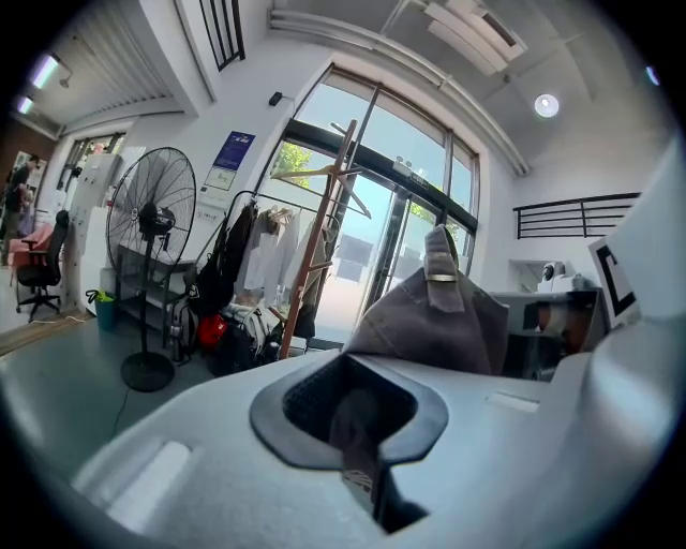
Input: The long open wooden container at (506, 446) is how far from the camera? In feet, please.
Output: Long open wooden container not found
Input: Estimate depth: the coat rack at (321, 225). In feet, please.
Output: About 1.8 feet
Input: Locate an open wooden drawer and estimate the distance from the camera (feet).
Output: Not in this picture
